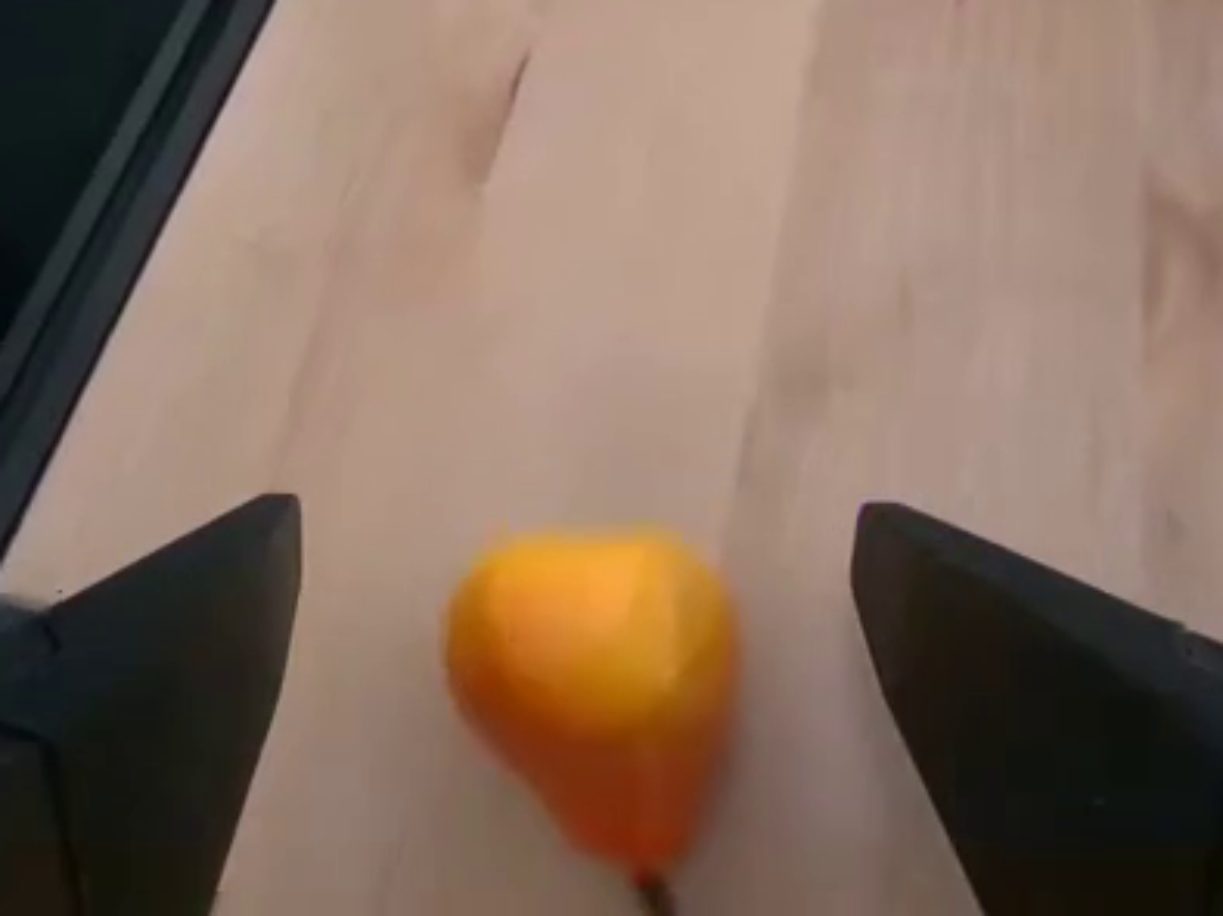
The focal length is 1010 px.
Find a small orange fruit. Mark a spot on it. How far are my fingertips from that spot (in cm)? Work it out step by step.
Where the fingertips would meet: pixel (597, 537), depth ≈ 10.9 cm
Small orange fruit: pixel (594, 669), depth ≈ 9.9 cm
Forward = object depth - fingertip depth = 9.9 - 10.9 = -1.0 cm
Right of the fingertips ≈ -0.1 cm
Down from the fingertips ≈ 1.1 cm
Distance = √(forward² + right² + down²) = √((-1.0)² + (-0.1)² + 1.1²) = 1.5 cm
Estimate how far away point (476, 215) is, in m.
0.163
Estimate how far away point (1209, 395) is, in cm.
12.2
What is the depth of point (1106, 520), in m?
0.118
